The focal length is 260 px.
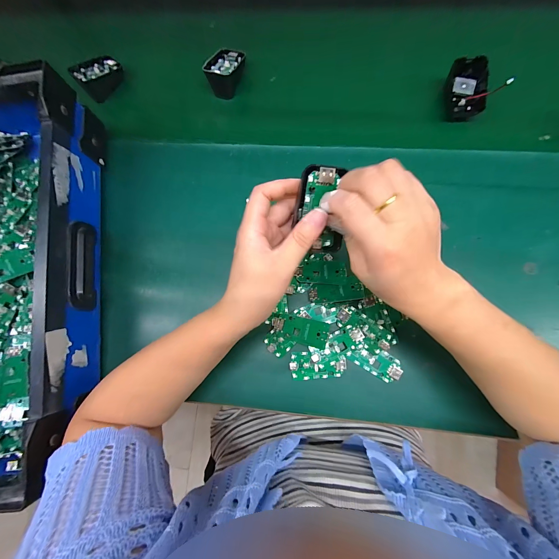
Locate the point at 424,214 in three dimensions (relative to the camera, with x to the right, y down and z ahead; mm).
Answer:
(101, -45, 181)

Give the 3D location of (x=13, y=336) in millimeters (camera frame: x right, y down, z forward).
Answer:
(-310, 67, 303)

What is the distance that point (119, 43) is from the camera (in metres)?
1.083

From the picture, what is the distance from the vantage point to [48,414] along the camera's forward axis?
9.60 inches

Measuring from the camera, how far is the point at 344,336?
0.307 metres

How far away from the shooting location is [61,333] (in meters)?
0.272

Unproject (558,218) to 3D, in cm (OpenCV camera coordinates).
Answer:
(34.5, -7.5, 32.2)

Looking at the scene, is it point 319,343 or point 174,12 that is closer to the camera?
point 319,343

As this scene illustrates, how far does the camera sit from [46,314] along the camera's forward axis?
259 millimetres

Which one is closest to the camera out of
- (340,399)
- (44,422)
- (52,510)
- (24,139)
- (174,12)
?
(52,510)

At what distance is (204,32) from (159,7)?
20.9cm

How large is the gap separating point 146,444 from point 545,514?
31.8 cm

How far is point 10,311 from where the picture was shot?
315 millimetres

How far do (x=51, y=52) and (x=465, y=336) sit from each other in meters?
1.665

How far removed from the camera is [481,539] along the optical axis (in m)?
0.180

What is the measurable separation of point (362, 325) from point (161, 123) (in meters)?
1.504

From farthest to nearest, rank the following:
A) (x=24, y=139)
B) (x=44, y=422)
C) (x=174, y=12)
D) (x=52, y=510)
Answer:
(x=174, y=12)
(x=24, y=139)
(x=44, y=422)
(x=52, y=510)

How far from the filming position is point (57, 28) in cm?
103.1

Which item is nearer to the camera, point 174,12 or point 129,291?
point 129,291

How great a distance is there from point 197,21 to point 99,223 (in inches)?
56.76

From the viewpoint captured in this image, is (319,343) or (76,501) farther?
(319,343)

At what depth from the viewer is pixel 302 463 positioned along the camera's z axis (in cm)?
25.1

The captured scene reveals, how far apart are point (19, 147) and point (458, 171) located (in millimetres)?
597
